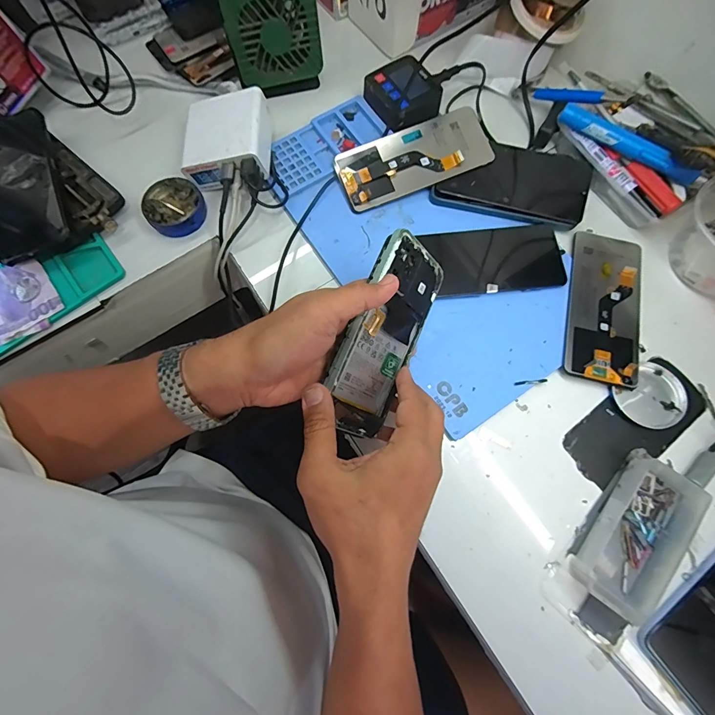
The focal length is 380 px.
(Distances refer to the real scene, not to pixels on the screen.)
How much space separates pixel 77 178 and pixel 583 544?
610 millimetres

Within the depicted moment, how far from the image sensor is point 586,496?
1.152ft

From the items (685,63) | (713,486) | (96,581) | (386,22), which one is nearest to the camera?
(96,581)

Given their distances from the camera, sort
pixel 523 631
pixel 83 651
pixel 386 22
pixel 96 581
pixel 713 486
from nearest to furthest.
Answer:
pixel 83 651 < pixel 96 581 < pixel 523 631 < pixel 713 486 < pixel 386 22

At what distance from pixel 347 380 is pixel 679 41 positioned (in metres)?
0.49

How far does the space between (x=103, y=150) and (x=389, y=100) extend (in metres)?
0.34

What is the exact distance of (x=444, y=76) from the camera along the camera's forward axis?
0.45 m

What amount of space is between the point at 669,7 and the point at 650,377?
372 mm

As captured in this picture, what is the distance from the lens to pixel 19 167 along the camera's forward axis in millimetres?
663

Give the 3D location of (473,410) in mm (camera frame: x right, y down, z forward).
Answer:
(110, 50, 362)

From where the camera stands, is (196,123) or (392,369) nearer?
(392,369)

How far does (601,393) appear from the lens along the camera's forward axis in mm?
375

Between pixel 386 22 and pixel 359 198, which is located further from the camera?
pixel 386 22

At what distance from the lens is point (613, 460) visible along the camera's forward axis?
36.0cm

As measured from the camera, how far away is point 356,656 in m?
0.23

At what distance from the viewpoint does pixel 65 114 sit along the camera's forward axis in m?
0.45

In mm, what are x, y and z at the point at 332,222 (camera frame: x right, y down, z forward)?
(-26, -144, 409)

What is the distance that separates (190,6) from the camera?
47.5 cm

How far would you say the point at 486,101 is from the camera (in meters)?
0.47

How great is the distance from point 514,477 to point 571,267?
22.5cm

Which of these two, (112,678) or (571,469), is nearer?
(112,678)

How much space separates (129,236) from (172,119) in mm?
160

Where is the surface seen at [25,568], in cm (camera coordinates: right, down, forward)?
(-16.1, 10.2, 18.5)
